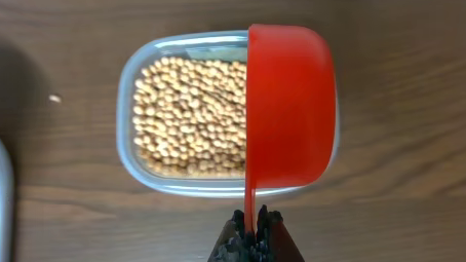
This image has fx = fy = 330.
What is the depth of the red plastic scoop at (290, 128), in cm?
9.9
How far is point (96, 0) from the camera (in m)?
0.35
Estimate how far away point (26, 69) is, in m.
0.34
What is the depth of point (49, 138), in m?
0.33
